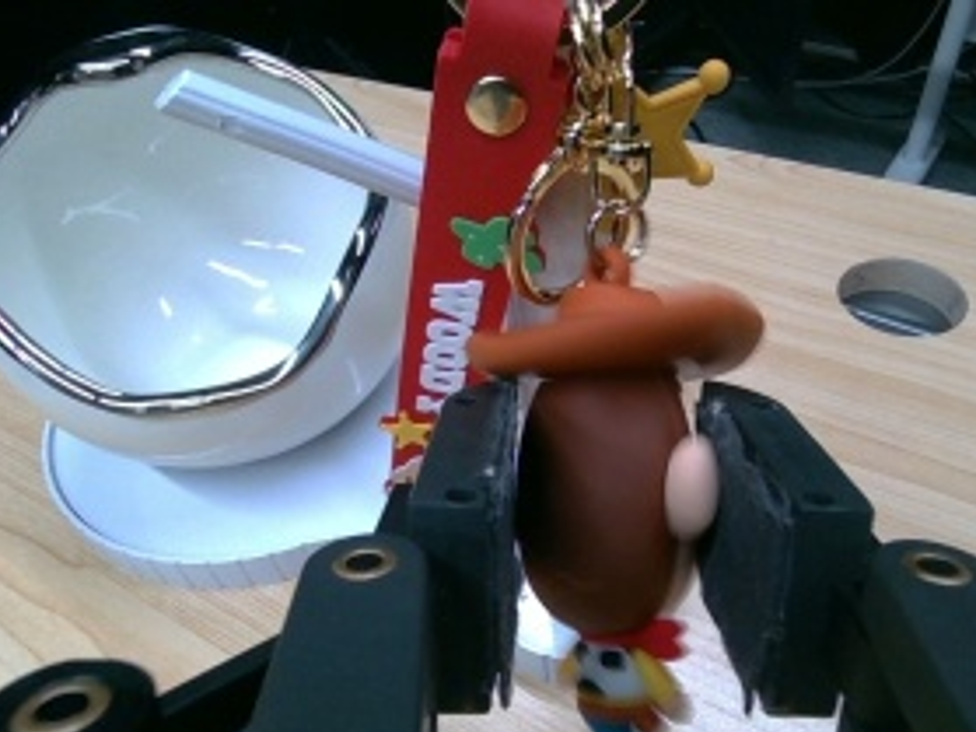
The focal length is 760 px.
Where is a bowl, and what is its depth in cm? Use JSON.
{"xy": [183, 271], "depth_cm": 27.8}
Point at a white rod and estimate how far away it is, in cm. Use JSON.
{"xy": [204, 99], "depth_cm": 10.5}
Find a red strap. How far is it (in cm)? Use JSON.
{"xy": [477, 176], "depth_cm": 10.4}
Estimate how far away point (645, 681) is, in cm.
9.4
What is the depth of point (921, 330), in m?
0.302
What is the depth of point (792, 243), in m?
0.339
